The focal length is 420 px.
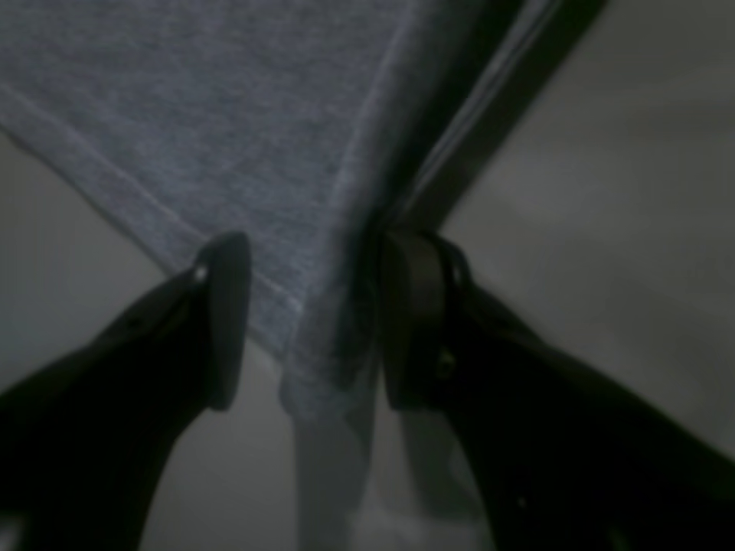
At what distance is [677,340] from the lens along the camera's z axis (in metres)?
0.082

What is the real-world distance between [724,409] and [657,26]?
6.9cm

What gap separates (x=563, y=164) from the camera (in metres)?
0.083

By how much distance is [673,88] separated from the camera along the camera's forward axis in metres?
0.075

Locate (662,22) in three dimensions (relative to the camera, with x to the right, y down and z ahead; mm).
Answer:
(49, -42, 74)

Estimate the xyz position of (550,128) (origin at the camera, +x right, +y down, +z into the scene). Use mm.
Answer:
(34, -28, 83)

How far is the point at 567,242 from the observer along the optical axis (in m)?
0.086

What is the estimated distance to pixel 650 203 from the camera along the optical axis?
0.260ft

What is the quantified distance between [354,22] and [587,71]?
2.02 inches

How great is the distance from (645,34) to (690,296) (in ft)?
0.152

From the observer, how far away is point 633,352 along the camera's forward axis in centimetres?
8.5

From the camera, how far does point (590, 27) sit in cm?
7.7

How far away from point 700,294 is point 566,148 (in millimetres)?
35

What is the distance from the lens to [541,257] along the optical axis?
0.290ft

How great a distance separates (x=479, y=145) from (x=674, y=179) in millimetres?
34

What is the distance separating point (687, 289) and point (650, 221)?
0.014 m

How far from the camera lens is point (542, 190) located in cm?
8.6

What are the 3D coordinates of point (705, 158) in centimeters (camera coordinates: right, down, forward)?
(5.7, -2.0, 7.5)
